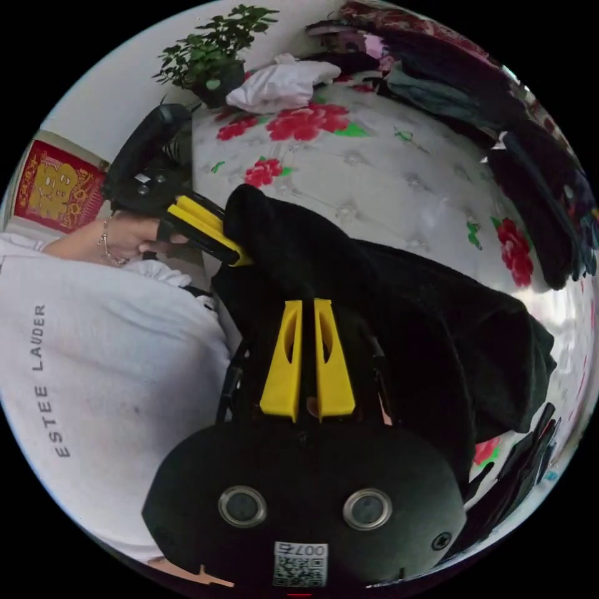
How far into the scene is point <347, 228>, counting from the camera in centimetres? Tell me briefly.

25.9 cm.

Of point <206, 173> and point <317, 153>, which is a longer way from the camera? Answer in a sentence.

The more distant is point <206, 173>.

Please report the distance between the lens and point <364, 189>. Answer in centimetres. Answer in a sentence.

It's 25.8 cm away.

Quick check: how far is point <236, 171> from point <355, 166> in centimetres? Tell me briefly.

Approximately 26.2 cm.

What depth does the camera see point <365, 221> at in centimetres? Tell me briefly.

Approximately 25.4 cm.

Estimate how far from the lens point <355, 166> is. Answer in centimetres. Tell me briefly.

Estimated at 26.6 cm.

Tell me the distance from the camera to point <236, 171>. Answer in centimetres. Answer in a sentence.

It's roughly 32.5 cm from the lens.

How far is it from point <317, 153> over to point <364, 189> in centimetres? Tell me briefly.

About 13.9 cm apart.

